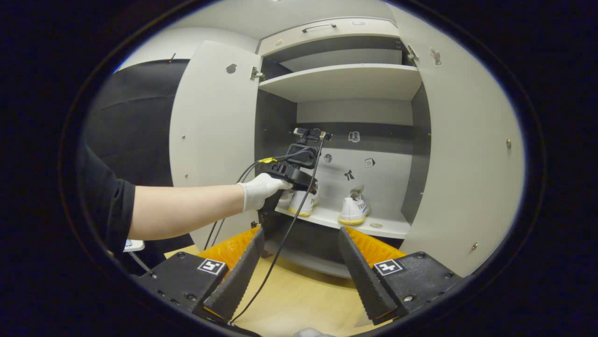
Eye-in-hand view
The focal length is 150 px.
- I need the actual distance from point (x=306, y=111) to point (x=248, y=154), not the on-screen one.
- 35.4cm
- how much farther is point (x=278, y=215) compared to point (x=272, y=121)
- 9.5cm
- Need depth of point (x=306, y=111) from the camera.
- 60.9cm
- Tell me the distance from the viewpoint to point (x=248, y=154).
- 42.9cm
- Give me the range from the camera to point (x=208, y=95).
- 27.5cm
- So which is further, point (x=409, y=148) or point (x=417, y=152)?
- Point (x=409, y=148)
